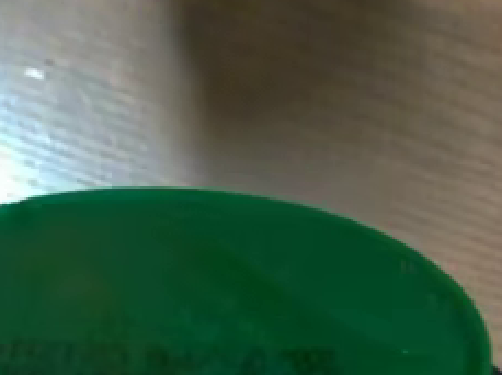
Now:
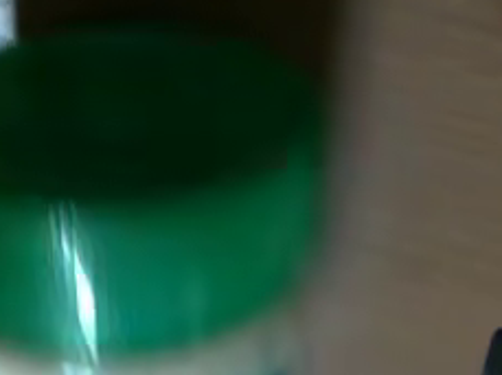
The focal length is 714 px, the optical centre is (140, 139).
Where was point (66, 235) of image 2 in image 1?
moved
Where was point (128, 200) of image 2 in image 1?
moved
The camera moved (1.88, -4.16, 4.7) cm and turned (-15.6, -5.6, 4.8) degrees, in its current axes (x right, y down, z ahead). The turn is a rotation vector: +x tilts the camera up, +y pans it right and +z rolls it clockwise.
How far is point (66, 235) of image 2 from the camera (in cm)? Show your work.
Same point in image 1: it moved, so can't triangulate
Depth by eye: about 8.8 cm
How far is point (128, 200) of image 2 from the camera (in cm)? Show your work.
Same point in image 1: it moved, so can't triangulate
Depth by eye: about 8.9 cm
